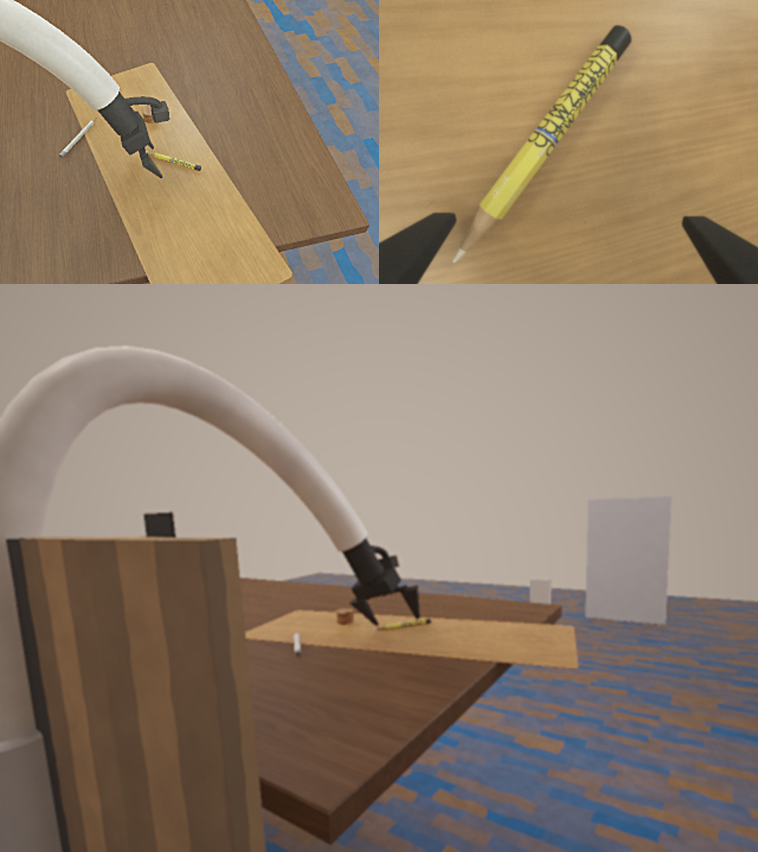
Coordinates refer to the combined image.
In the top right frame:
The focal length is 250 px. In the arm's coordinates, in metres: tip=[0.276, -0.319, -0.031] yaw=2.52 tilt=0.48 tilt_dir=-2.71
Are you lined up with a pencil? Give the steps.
Pencil: pixel (546, 135)
Going straight down, the gripper lands at: (557, 210)
Offset right in the image ≈ -0.006 m
Offset up in the image ≈ 0.031 m
Image right, in the arm's axes = (cos(yaw), sin(yaw)) = (cos(2.52), sin(2.52)) = (-0.813, 0.582)
Image up, in the arm's axes = (-sin(yaw), cos(yaw)) = (-0.582, -0.813)
Move = offset right * image right + offset up * image up = -0.006 * (-0.813, 0.582) + 0.031 * (-0.582, -0.813) = (-0.013, -0.029) m
Target = tip + move = (0.276, -0.319) + (-0.013, -0.029) = (0.263, -0.348) m
Distance to move = sqrt((-0.013)^2 + (-0.029)^2) = 0.032 m
Lined up (within 0.02 m)? 0.032 >= 0.02, so no
